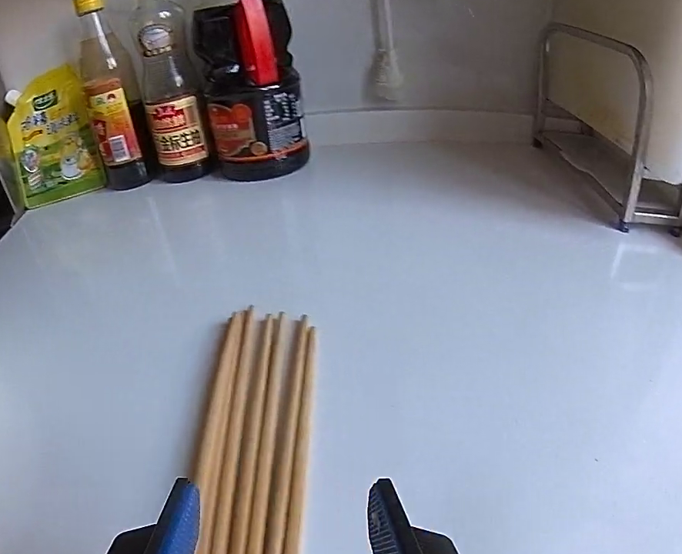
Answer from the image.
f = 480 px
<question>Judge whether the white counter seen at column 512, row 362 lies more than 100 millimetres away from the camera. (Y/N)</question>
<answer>Y</answer>
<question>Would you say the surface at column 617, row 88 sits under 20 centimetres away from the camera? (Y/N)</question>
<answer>N</answer>
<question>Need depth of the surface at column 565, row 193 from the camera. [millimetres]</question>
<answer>Roughly 446 millimetres</answer>
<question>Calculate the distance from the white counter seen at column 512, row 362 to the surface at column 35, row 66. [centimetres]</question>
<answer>Roughly 62.7 centimetres</answer>
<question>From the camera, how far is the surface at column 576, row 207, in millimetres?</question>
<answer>Roughly 422 millimetres</answer>
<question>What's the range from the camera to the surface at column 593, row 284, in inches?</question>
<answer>Roughly 12.6 inches</answer>
